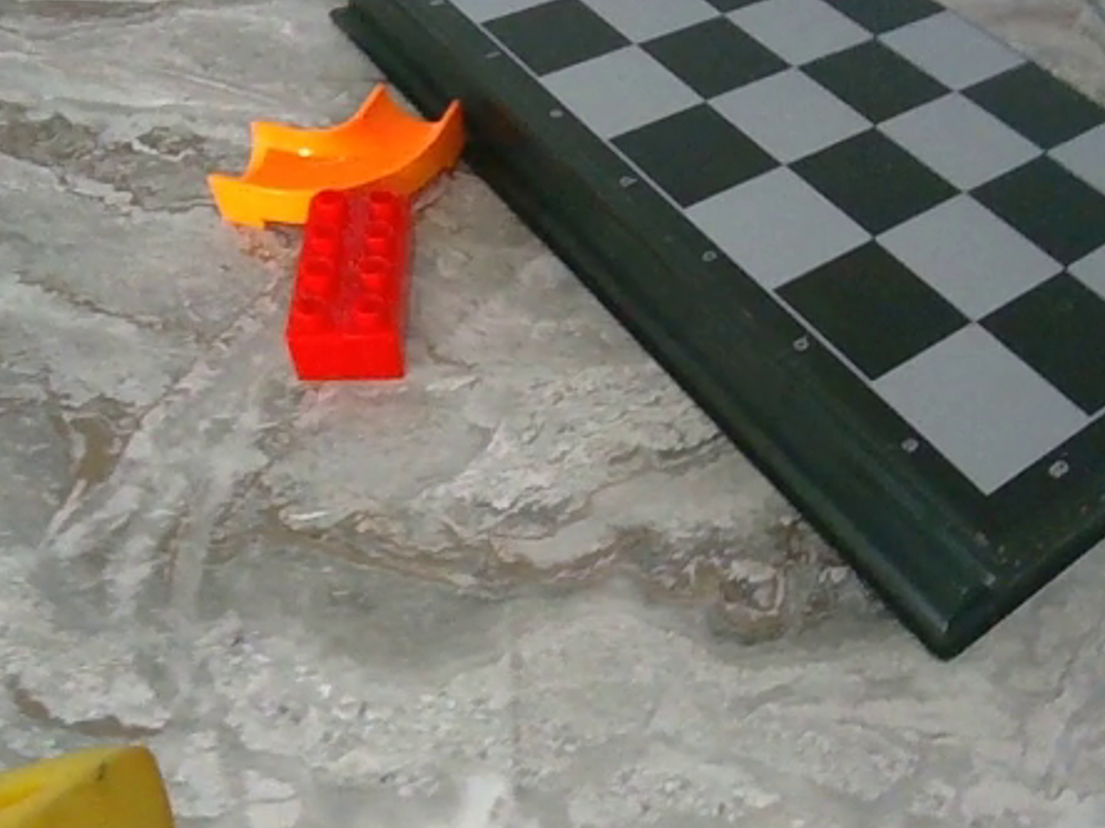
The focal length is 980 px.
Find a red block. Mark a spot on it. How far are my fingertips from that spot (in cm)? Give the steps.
Where the fingertips would meet: at (651, 789), depth ~ 9.3 cm
Red block: at (352, 277), depth ~ 29.3 cm
Forward = object depth - fingertip depth = 29.3 - 9.3 = 20.0 cm
Right of the fingertips ~ -8.8 cm
Down from the fingertips ~ -7.9 cm
Distance = sqrt(forward**2 + right**2 + down**2) = sqrt(20.0**2 + (-8.8)**2 + (-7.9)**2) = 23.2 cm
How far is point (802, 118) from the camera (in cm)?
31.9
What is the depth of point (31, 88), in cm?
36.8
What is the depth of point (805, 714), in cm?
23.6
